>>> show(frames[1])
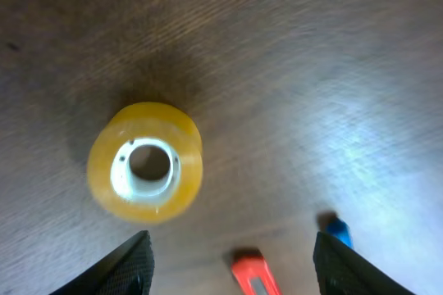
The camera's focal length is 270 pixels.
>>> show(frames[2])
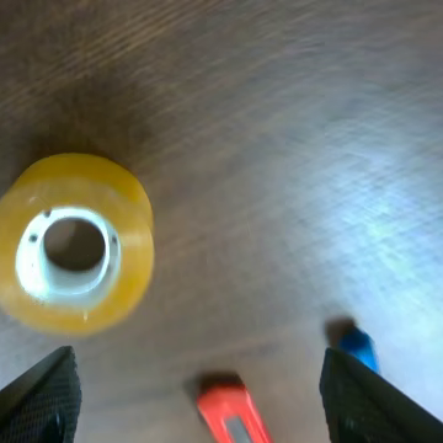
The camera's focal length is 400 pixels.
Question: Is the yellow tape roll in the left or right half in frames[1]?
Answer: left

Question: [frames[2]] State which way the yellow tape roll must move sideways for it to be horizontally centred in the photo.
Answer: right

